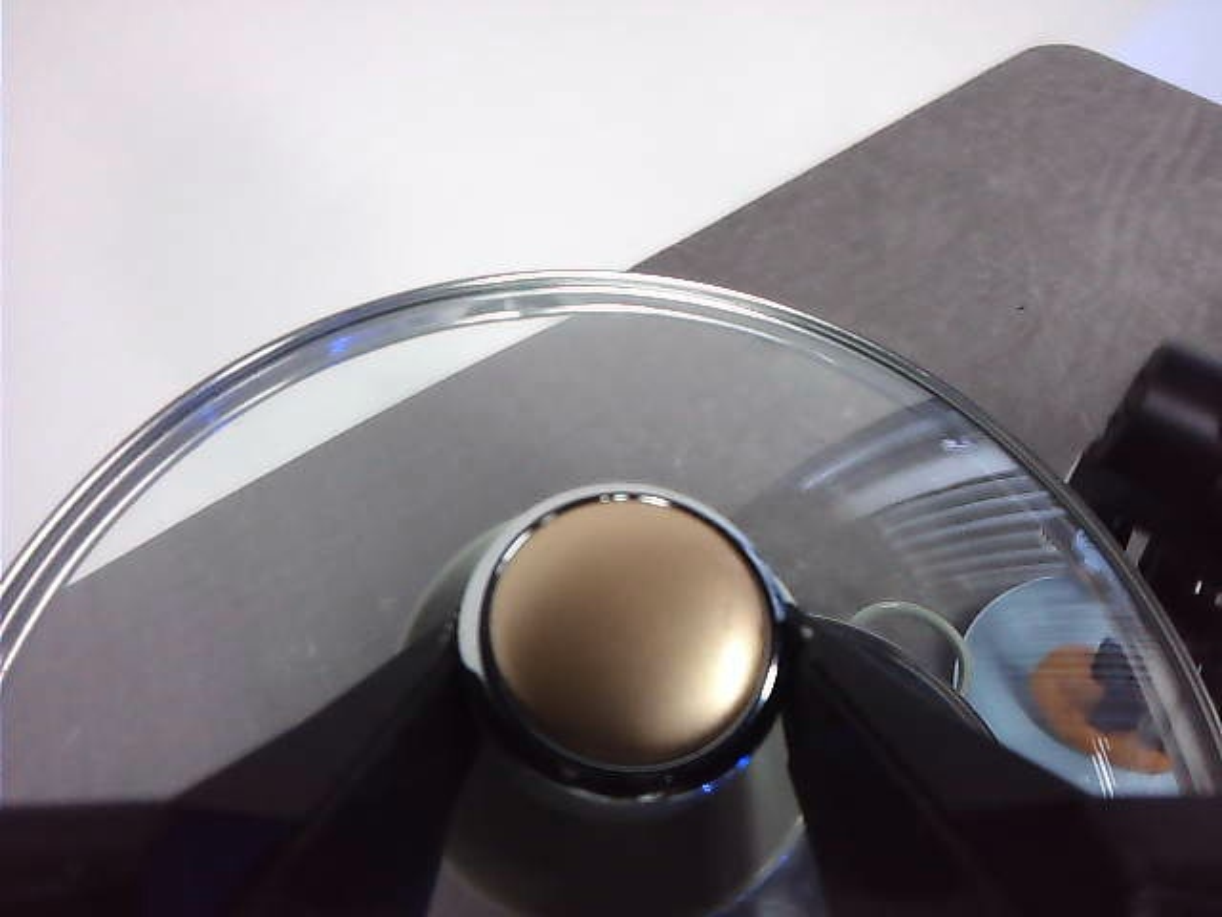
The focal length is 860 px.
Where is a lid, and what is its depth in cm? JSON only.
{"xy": [256, 549], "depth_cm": 74.2}
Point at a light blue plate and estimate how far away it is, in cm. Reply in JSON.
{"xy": [1012, 625], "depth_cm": 51.7}
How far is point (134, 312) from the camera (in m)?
0.641
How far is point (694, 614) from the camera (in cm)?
10.8
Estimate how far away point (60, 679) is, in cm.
69.5
